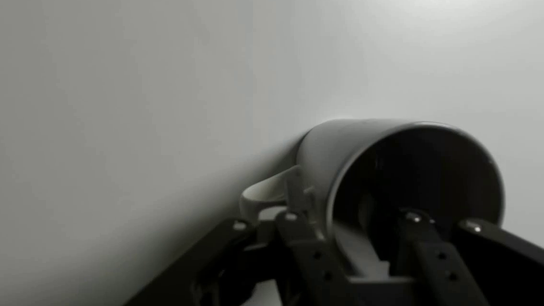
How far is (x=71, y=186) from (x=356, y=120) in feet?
0.68

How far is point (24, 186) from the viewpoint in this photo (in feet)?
0.82

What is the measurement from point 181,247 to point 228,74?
0.14 meters

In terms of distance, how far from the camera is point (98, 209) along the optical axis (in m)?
0.26

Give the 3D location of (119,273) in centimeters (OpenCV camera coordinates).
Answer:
(-11.7, 9.3, 26.8)

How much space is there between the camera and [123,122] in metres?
0.25

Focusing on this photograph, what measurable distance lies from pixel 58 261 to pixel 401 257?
10.00 inches

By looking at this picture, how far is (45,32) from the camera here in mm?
234

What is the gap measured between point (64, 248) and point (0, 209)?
0.169ft

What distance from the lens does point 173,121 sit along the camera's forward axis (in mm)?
253

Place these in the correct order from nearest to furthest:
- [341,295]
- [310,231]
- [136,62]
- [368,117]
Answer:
1. [341,295]
2. [310,231]
3. [136,62]
4. [368,117]

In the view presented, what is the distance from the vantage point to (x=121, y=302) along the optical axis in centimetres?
27.3

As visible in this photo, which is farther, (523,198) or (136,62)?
(523,198)

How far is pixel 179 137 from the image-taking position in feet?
0.84

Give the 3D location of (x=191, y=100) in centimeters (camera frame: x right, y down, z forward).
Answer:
(-5.7, -3.7, 25.1)

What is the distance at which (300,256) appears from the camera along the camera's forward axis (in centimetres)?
9.6

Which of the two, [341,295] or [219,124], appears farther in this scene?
[219,124]
